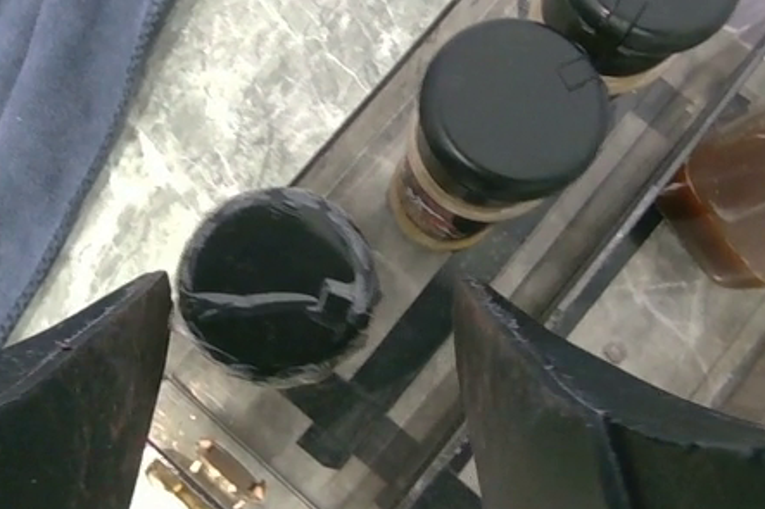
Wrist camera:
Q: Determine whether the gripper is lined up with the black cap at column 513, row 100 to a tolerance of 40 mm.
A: Nope.
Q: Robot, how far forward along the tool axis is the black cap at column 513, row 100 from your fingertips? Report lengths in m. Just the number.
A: 0.028
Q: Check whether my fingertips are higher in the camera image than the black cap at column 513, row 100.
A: Nope.
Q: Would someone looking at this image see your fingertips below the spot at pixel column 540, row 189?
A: Yep.
